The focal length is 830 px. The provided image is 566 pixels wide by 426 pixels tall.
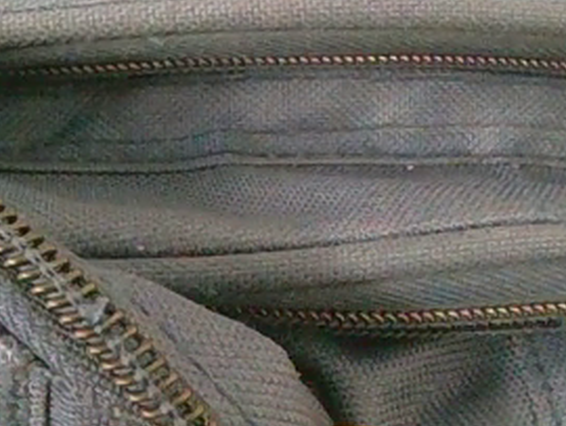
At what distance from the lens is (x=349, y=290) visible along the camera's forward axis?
0.105m

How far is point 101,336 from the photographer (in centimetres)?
6.5

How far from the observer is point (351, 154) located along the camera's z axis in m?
0.112

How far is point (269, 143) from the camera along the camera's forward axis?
4.39 inches

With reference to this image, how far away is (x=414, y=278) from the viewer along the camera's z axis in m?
0.105

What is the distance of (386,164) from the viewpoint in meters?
0.112
